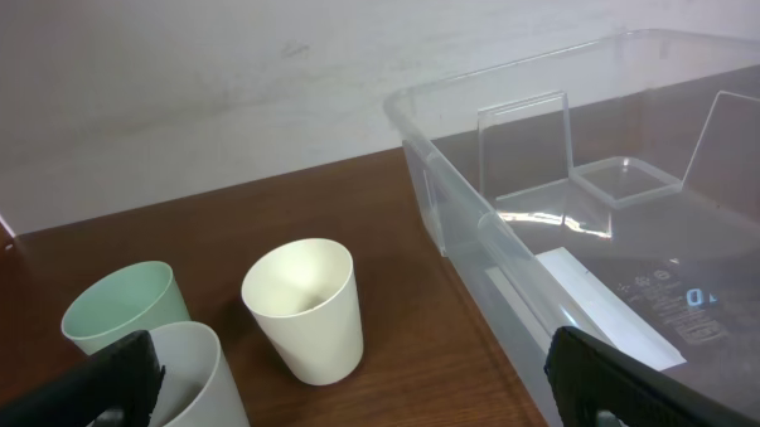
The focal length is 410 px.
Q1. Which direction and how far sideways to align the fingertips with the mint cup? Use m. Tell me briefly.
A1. 0.182 m to the left.

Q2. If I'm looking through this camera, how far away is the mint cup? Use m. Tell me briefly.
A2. Estimated at 0.328 m.

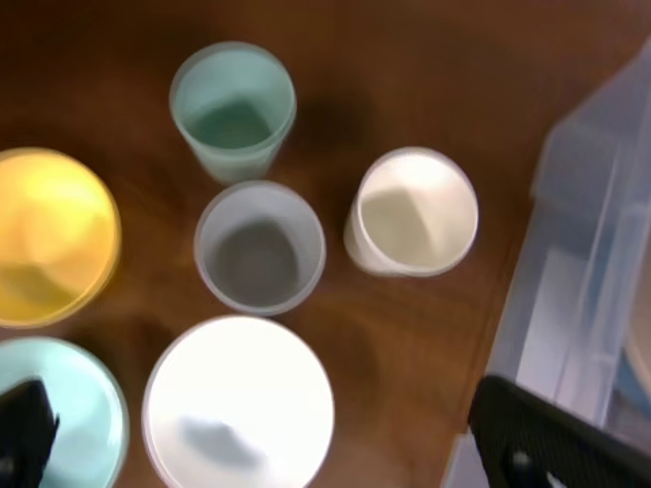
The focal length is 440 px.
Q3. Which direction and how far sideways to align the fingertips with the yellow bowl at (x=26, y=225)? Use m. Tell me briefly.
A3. 0.184 m to the left.

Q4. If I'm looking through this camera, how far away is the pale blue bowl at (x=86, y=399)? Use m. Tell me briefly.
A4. Estimated at 0.313 m.

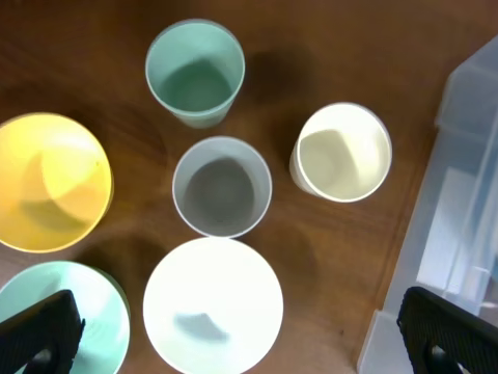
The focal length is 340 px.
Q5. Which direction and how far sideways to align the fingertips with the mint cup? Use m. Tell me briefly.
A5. 0.044 m to the left.

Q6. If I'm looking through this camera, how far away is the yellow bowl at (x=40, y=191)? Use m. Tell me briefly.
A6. Estimated at 0.328 m.

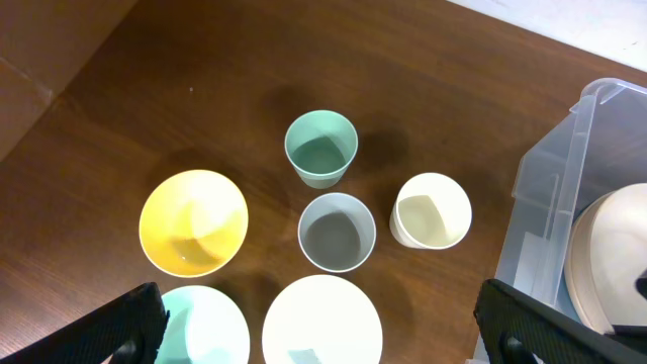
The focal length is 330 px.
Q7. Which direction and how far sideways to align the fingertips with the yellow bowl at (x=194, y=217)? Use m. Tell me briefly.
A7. 0.160 m to the left.

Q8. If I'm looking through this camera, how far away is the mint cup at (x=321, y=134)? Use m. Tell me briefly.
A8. Estimated at 0.400 m.

